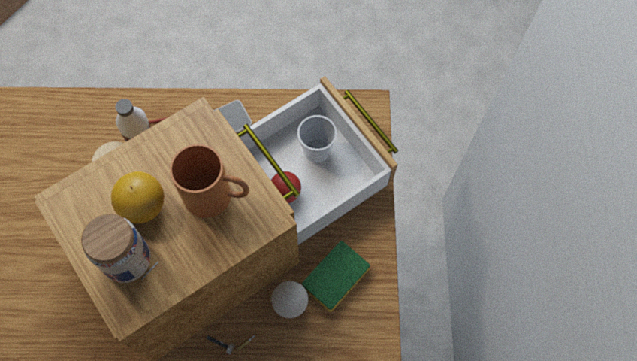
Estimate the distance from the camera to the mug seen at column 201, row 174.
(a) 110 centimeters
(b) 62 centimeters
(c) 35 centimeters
a

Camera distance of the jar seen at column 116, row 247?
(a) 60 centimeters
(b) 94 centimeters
b

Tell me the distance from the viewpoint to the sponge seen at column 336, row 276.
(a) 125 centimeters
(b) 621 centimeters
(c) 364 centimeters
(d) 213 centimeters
a

